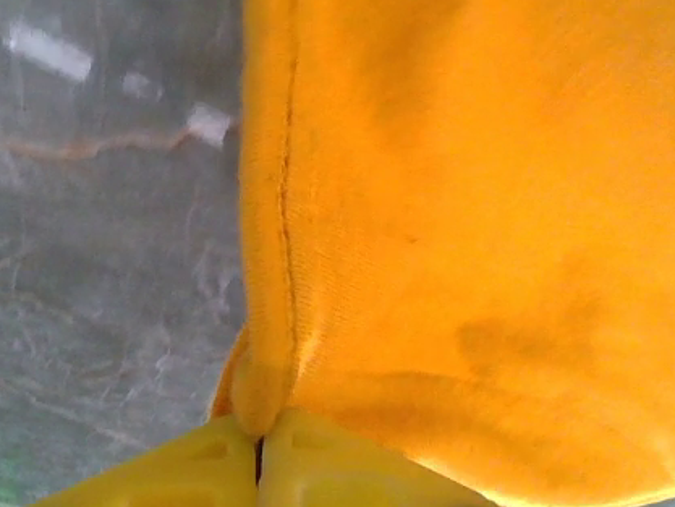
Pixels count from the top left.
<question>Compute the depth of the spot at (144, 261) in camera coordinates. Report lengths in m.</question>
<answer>0.142 meters</answer>
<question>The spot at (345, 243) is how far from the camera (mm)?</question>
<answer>132 millimeters</answer>
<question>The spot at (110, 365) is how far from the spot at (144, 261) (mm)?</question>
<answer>38 millimeters</answer>
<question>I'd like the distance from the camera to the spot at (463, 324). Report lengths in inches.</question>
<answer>6.1 inches</answer>
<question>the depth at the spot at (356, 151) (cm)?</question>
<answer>12.3 centimeters</answer>
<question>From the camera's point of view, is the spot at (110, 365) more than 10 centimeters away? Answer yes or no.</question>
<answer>yes</answer>
